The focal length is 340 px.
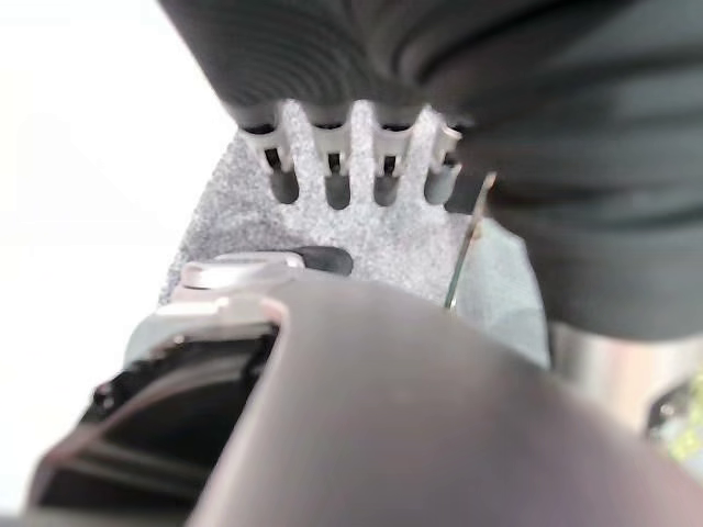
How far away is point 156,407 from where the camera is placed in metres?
0.09

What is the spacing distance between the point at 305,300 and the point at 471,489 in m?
0.07

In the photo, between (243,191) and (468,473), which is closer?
(468,473)

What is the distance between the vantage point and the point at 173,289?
66.1 cm

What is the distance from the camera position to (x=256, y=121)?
0.349 ft

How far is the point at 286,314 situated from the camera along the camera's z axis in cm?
10.2

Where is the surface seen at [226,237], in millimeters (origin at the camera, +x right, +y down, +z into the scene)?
(-249, -87, 651)

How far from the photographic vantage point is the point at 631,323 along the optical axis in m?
0.06

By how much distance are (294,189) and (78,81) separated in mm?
725

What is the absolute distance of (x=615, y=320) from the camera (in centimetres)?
6.2

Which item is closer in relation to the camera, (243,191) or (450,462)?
(450,462)

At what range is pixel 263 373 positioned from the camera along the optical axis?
0.334 feet

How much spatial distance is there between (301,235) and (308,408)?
0.61 m

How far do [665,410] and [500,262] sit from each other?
728 millimetres

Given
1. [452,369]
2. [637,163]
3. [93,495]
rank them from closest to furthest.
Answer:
[637,163], [93,495], [452,369]

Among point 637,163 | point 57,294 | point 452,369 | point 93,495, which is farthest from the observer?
point 57,294

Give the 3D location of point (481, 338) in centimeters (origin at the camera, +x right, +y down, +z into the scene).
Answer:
(4.4, 2.0, 12.3)

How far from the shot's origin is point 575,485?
0.07 metres

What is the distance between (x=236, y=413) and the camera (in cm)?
9.0

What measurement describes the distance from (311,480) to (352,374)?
0.03 meters

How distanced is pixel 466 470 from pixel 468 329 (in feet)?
0.21

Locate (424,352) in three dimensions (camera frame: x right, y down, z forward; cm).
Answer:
(2.1, 2.2, 10.8)

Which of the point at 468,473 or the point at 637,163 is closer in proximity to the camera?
the point at 637,163
